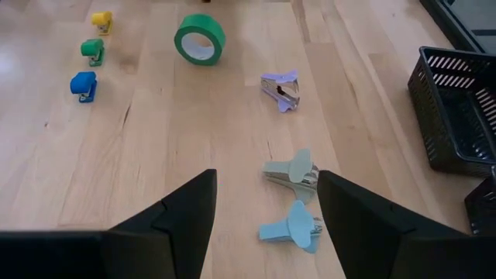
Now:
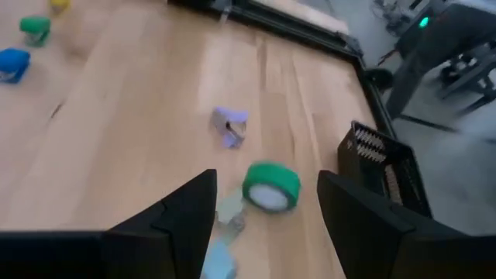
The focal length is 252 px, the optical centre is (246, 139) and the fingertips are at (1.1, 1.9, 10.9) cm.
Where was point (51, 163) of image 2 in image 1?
[134, 160]
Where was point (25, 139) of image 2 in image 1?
[109, 145]
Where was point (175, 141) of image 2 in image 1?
[232, 117]
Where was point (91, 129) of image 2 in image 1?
[158, 124]
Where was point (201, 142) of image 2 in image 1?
[257, 112]
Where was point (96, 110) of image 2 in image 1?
[157, 106]
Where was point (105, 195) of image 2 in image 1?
[182, 179]
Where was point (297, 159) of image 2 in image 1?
[362, 109]
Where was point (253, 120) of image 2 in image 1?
[304, 77]
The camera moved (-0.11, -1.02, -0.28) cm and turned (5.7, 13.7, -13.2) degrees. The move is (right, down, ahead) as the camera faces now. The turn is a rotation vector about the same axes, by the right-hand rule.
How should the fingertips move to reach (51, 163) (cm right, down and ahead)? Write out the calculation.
Match in image 1: (134, 160)
Lens distortion: small
Corrected for the turn = (134, 160) rotated by (-5.7, -13.7, 13.2) degrees = (45, 152)
Parallax in y = 152 - 163 = -11 px
Pixels from centre = 152 - 139 = 13 px
Depth = (focal length · move down - pixels from centre · move ahead) / parallax = (252 · (-1.02) - 13 · (-0.28)) / (-11) = (-257.04 - (-3.64)) / (-11) = -253.4 / (-11) = 23.0 cm
Right of the camera ≈ -18.0 cm
Down from the camera ≈ 2.2 cm
From the fingertips = (right, down, depth) - fingertips = (-18.0, 2.2, 23.0) - (1.1, 1.9, 10.9) = (-19.1, 0.3, 12.1) cm
Between the fingers? no
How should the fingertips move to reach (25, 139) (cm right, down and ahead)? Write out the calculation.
Match in image 1: (109, 145)
Lens distortion: small
Corrected for the turn = (109, 145) rotated by (-5.7, -13.7, 13.2) degrees = (17, 128)
Parallax in y = 128 - 139 = -11 px
Pixels from centre = 128 - 139 = -11 px
Depth = (focal length · move down - pixels from centre · move ahead) / parallax = (252 · (-1.02) - (-11) · (-0.28)) / (-11) = (-257.04 - 3.08) / (-11) = -260.12 / (-11) = 23.6 cm
Right of the camera ≈ -21.0 cm
Down from the camera ≈ 0.0 cm
From the fingertips = (right, down, depth) - fingertips = (-21.0, 0.0, 23.6) - (1.1, 1.9, 10.9) = (-22.1, -1.9, 12.7) cm
Between the fingers? no
